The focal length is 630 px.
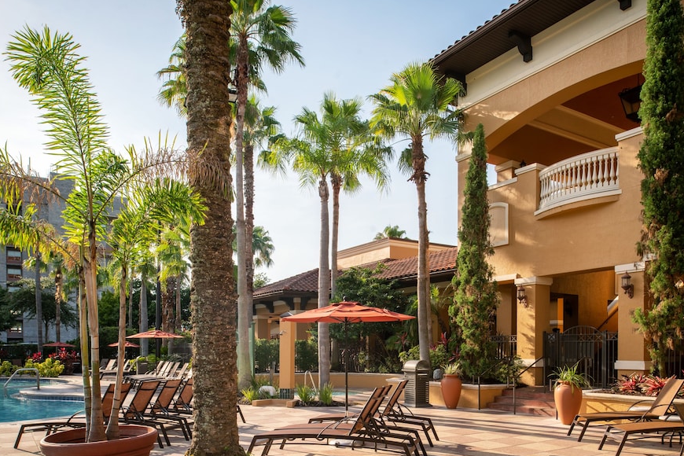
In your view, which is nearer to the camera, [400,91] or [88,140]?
[88,140]

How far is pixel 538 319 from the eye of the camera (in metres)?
16.2

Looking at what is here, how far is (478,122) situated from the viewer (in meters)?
18.5

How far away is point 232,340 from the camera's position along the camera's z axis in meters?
6.31

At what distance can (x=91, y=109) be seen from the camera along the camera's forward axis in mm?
6599

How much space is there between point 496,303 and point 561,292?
351 centimetres

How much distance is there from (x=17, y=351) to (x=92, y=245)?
38057 millimetres

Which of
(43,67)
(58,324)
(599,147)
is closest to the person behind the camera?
(43,67)

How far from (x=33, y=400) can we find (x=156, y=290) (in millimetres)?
22051

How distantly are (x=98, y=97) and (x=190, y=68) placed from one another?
1.02 meters

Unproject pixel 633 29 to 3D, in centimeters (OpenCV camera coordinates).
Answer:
(667, -454, 1440)

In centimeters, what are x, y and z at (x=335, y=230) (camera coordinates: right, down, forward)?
(-22, 9, 2072)

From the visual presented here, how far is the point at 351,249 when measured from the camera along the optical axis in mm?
32831

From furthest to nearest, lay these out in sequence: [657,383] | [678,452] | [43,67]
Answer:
[657,383], [678,452], [43,67]

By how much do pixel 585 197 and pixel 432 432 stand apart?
22.9 ft

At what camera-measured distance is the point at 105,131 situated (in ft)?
22.0

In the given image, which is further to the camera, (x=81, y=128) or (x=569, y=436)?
(x=569, y=436)

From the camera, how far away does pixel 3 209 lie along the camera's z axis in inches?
257

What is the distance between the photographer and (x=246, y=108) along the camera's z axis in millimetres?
20477

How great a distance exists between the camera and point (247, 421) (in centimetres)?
1273

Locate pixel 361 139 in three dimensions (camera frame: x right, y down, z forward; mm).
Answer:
(608, -2778, 19807)

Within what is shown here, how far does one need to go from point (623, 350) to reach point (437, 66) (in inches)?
383

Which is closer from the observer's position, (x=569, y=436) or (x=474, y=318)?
(x=569, y=436)
